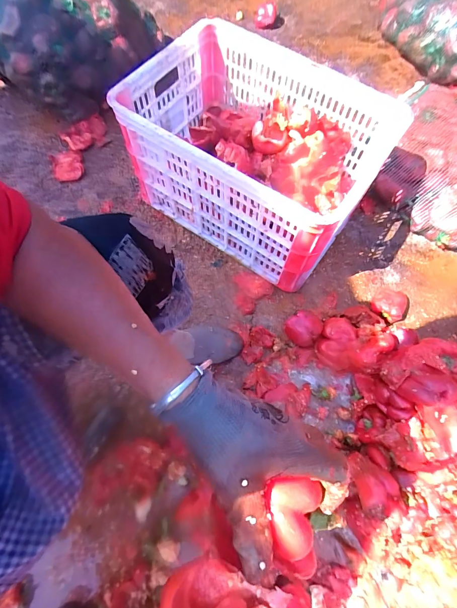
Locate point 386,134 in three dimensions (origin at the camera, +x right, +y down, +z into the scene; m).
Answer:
(0.341, -0.366, 0.702)

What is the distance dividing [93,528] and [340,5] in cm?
183.4

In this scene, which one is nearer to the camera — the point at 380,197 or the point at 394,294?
the point at 394,294

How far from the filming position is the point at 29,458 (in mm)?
331

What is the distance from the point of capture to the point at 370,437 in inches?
24.83

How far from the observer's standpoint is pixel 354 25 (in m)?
1.207

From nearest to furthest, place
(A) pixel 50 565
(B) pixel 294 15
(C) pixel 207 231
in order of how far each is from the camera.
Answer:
(A) pixel 50 565 → (C) pixel 207 231 → (B) pixel 294 15

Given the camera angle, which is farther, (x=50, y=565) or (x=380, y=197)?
(x=380, y=197)

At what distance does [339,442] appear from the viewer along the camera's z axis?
2.250 ft

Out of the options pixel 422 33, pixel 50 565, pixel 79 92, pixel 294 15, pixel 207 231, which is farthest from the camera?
pixel 294 15

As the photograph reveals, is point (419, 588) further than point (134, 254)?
Yes

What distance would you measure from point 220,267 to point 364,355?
0.409 meters

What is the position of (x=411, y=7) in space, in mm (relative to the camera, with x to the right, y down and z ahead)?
(602, -973, 1064)

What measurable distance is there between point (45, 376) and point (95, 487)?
1.414ft

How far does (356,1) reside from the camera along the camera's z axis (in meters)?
1.267

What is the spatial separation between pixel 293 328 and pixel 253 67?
65.1 centimetres

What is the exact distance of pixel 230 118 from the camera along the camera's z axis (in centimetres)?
85.7

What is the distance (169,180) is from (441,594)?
999mm

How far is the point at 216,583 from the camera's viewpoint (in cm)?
22.1

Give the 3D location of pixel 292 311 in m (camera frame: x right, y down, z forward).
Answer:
(0.158, 0.019, 0.798)

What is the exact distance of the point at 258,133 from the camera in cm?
73.1

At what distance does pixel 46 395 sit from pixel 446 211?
3.097 feet

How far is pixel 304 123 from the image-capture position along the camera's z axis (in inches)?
28.64
